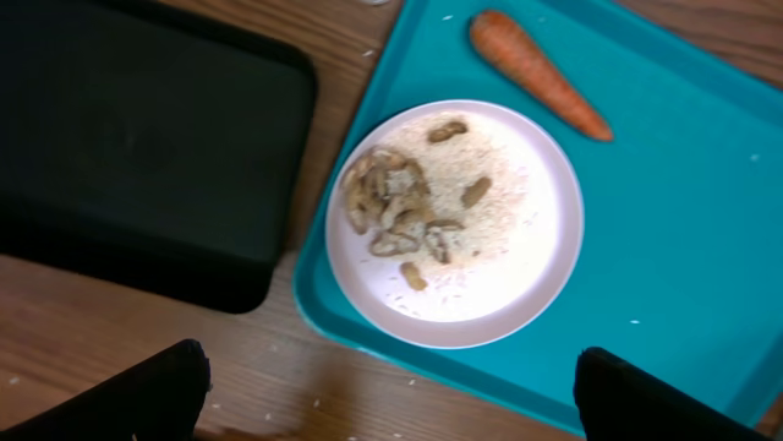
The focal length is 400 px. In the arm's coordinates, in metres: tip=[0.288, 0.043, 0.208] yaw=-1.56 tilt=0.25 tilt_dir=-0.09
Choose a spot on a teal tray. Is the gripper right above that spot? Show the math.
Teal tray: at (669, 299)
Spot straight below the gripper: (384, 212)
Gap right in the image ≈ 0.235 m
Gap up in the image ≈ -0.077 m
Image right, in the arm's axes = (cos(yaw), sin(yaw)) = (cos(-1.56), sin(-1.56)) = (0.011, -1.000)
Image up, in the arm's axes = (-sin(yaw), cos(yaw)) = (1.000, 0.011)
Move = gap right · image right + gap up · image up = 0.235 · (0.011, -1.000) + (-0.077) · (1.000, 0.011) = (-0.074, -0.236) m
New position = tip + move = (0.288, 0.043) + (-0.074, -0.236) = (0.214, -0.193) m
Length of the move = √((-0.074)² + (-0.236)²) = 0.247 m
Lined up (within 0.02 m)? 0.247 ≥ 0.02, so no
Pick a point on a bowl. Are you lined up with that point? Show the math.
Bowl: at (368, 277)
Spot straight below the gripper: (384, 212)
Gap right in the image ≈ -0.012 m
Gap up in the image ≈ -0.055 m
Image right, in the arm's axes = (cos(yaw), sin(yaw)) = (cos(-1.56), sin(-1.56)) = (0.011, -1.000)
Image up, in the arm's axes = (-sin(yaw), cos(yaw)) = (1.000, 0.011)
Move = gap right · image right + gap up · image up = -0.012 · (0.011, -1.000) + (-0.055) · (1.000, 0.011) = (-0.055, 0.011) m
New position = tip + move = (0.288, 0.043) + (-0.055, 0.011) = (0.233, 0.054) m
Length of the move = √((-0.055)² + 0.011²) = 0.056 m
Lined up (within 0.02 m)? 0.056 ≥ 0.02, so no
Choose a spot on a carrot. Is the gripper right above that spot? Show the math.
Carrot: at (504, 43)
Spot straight below the gripper: (384, 212)
Gap right in the image ≈ 0.076 m
Gap up in the image ≈ 0.111 m
Image right, in the arm's axes = (cos(yaw), sin(yaw)) = (cos(-1.56), sin(-1.56)) = (0.011, -1.000)
Image up, in the arm's axes = (-sin(yaw), cos(yaw)) = (1.000, 0.011)
Move = gap right · image right + gap up · image up = 0.076 · (0.011, -1.000) + 0.111 · (1.000, 0.011) = (0.112, -0.075) m
New position = tip + move = (0.288, 0.043) + (0.112, -0.075) = (0.400, -0.032) m
Length of the move = √(0.112² + (-0.075)²) = 0.135 m
Lined up (within 0.02 m)? 0.135 ≥ 0.02, so no
